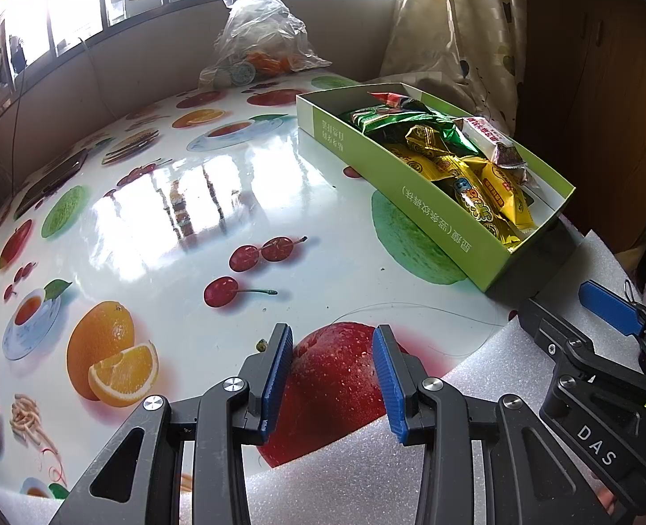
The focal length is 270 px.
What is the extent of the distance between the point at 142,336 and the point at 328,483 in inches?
4.77

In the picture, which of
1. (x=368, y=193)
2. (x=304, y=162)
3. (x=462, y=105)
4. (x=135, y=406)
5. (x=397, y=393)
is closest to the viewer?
(x=397, y=393)

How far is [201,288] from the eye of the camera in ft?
0.476

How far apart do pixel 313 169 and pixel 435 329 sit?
15.4 cm

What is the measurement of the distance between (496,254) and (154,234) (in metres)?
0.219

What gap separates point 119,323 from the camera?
0.422ft

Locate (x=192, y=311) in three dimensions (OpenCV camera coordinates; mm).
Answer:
(-71, 26, 136)

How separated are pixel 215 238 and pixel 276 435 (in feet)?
0.406

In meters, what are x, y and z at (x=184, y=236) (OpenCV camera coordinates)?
(-0.095, -0.018, 0.170)

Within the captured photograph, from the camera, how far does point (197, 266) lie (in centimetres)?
15.4

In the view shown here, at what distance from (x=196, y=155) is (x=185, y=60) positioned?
1.274 ft

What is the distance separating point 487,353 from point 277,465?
111 mm

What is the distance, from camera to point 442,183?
0.170m

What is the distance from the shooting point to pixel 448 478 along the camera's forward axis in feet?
0.134

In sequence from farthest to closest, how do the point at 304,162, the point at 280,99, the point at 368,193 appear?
the point at 280,99 > the point at 304,162 > the point at 368,193

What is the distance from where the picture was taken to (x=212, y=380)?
0.114 meters

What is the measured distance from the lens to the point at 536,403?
0.093 m

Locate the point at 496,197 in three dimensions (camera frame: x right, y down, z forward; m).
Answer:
(0.122, -0.046, 0.161)

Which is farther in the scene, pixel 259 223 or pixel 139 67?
pixel 139 67

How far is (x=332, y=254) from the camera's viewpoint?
0.159 m

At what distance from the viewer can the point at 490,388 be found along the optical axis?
10.2 centimetres

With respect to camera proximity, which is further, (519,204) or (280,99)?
(280,99)
